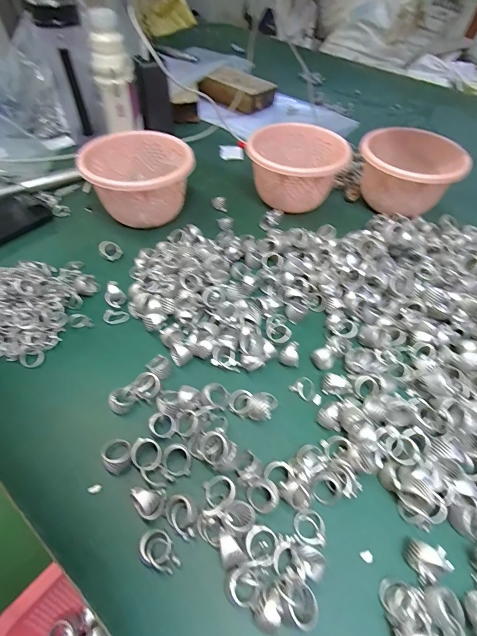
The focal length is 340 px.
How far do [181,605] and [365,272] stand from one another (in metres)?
0.36

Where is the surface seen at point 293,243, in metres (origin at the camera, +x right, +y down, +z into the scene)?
(0.075, -0.102, 0.470)

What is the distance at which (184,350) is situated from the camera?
35.0cm

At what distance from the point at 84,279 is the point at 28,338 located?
8.9 centimetres

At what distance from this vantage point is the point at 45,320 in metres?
0.37

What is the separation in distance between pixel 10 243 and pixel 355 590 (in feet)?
1.76

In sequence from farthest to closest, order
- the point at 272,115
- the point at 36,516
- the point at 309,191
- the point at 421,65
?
the point at 421,65 > the point at 272,115 > the point at 309,191 > the point at 36,516

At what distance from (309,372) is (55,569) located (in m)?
0.29

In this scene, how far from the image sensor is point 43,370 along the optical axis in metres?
0.35

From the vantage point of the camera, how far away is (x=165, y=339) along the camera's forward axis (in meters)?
0.36

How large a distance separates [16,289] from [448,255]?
506 mm

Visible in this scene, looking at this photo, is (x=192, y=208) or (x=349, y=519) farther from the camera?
(x=192, y=208)

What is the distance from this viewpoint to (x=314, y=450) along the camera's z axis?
29.9 centimetres

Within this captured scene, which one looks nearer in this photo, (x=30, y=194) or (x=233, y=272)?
(x=233, y=272)

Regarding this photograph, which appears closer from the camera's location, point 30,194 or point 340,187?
point 30,194

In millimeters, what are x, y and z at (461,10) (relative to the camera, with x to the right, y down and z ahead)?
(989, -1368, 1527)

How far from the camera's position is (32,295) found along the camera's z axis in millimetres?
375

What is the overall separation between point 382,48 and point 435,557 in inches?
75.42

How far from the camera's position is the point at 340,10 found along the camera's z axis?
64.51 inches

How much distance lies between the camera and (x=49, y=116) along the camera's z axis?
2.289 ft

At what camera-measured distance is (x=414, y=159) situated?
53.4 cm

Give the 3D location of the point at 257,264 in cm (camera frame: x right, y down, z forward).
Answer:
(2.5, -7.0, 45.6)

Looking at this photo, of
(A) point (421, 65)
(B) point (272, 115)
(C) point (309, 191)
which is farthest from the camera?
(A) point (421, 65)
